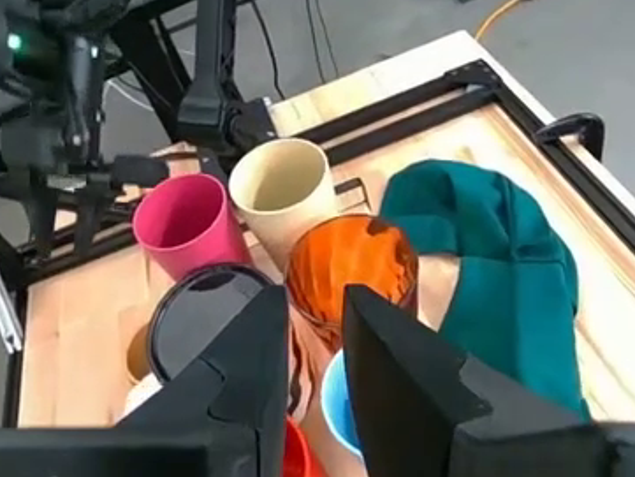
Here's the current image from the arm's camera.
the spot at pixel (18,270) distance from viewpoint (inches): 30.7
greater camera distance (the spot at pixel (176,400), the spot at pixel (32,7)): spot at pixel (32,7)
closer: the spot at pixel (313,426) or the spot at pixel (525,97): spot at pixel (313,426)
the spot at pixel (525,97) distance from the spot at pixel (338,407) (inches): 23.4
estimated depth of the spot at pixel (338,407) (inches): 13.5
